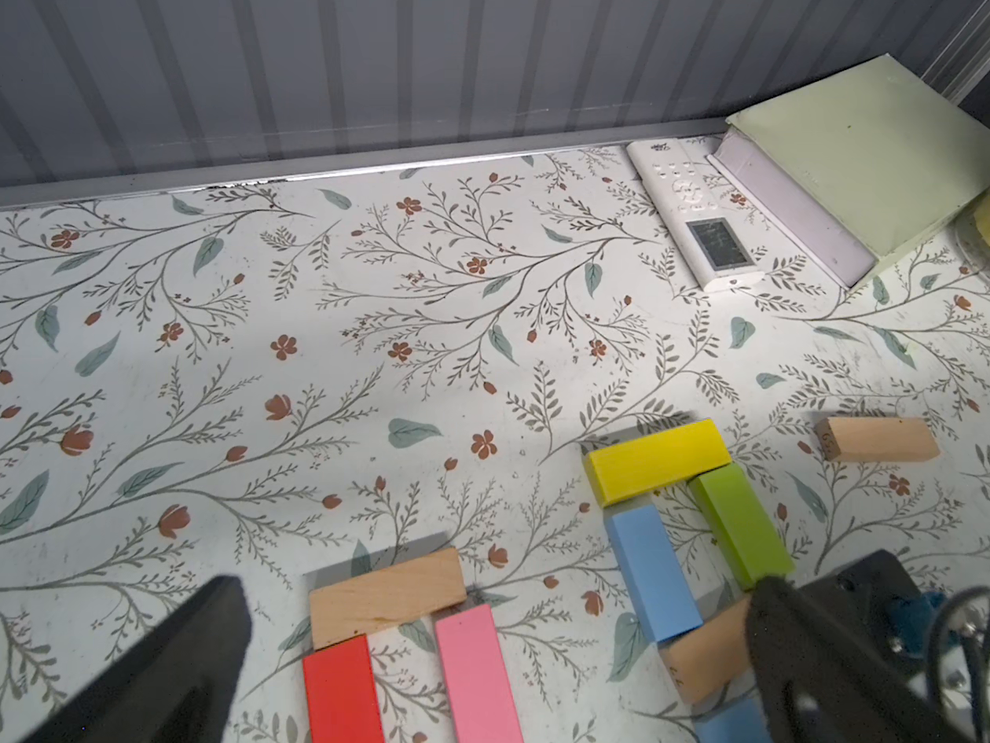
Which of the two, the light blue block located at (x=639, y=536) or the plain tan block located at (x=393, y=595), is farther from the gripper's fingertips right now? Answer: The light blue block.
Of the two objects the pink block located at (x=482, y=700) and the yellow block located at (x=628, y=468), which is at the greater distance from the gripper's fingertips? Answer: The yellow block.
